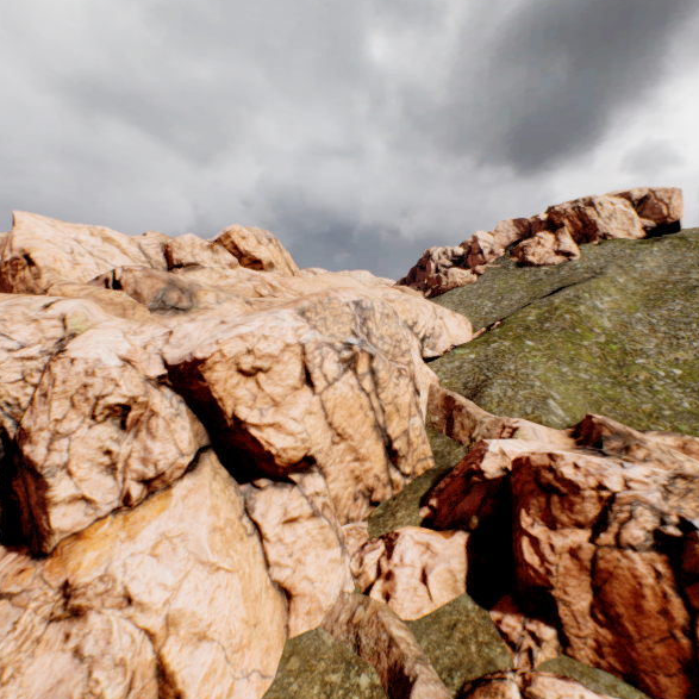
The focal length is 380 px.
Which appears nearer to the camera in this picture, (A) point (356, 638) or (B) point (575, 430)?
(A) point (356, 638)

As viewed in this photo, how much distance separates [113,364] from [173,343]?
16.2 feet

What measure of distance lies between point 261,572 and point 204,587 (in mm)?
3531

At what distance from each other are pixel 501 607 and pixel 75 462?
71.9 ft

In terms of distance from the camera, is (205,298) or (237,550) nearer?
(237,550)

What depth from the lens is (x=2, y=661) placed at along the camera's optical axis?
14261 mm

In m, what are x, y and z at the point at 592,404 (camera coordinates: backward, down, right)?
(-35.39, 5.15, 22.95)

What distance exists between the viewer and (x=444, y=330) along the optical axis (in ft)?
170

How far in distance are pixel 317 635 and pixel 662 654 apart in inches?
560

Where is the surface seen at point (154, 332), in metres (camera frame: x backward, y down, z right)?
(-26.35, -1.15, -13.28)

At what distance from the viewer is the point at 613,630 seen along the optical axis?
1524 cm

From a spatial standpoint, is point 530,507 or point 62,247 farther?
point 62,247

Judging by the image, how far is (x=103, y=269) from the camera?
37253mm

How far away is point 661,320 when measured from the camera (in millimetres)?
48858

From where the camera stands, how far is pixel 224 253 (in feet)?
148

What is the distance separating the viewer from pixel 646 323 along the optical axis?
160 feet

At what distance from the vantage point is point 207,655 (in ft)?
52.1

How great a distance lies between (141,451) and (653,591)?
23.7m

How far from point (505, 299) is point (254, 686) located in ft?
232

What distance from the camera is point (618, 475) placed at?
18372 mm

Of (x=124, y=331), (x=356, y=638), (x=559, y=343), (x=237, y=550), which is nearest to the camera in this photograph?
(x=356, y=638)

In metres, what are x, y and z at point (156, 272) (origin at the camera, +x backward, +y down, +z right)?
(-31.71, -6.39, -15.82)

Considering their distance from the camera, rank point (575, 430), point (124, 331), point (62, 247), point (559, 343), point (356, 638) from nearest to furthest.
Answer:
point (356, 638)
point (124, 331)
point (575, 430)
point (62, 247)
point (559, 343)
